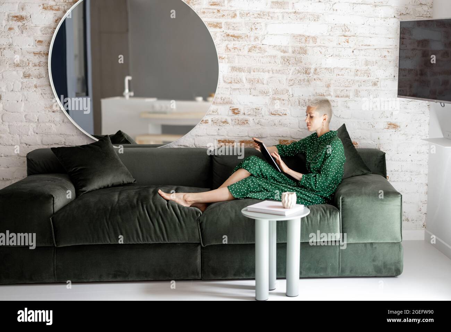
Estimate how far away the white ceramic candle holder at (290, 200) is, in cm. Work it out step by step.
Endpoints: (288, 191), (288, 208)
Physical size ≈ 9.7 cm
Size in the image = 208 - 191 = 17 px
Focal length ≈ 490 px
Distance = focal length × physical size / size in the image = 490 × 9.7 / 17 = 279.6 cm
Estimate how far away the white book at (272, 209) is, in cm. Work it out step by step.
Endpoints: (250, 205), (300, 211)
Physical size ≈ 28.8 cm
Size in the image = √((300 - 250)² + (211 - 205)²) = 50 px
Distance = focal length × physical size / size in the image = 490 × 28.8 / 50 = 282.2 cm
